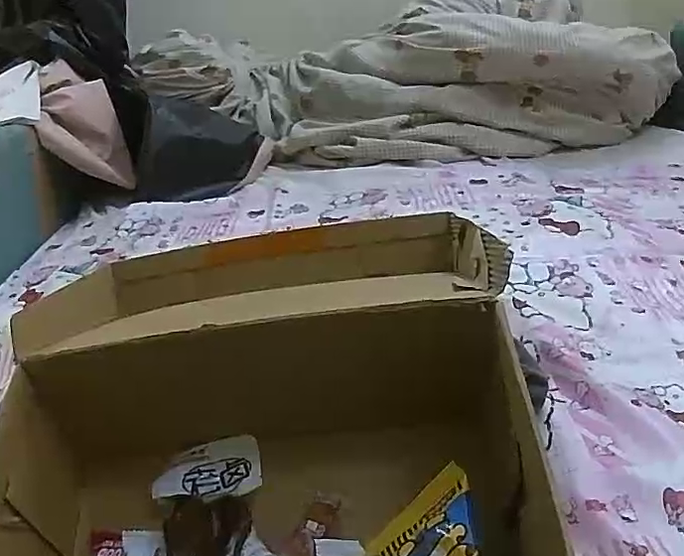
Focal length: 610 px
Operator: Locate an open cardboard box with one point.
Robot: (x=271, y=374)
Operator: what depth is the surface at (x=159, y=243) at
Answer in centimetres. Number only.
Robot: 81.6
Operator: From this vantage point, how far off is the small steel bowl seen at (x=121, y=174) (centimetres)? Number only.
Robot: no small steel bowl visible
Operator: I'd like the distance from the camera to the white label seen at (x=210, y=473). Answer in centimetres. Number only.
Robot: 36.1
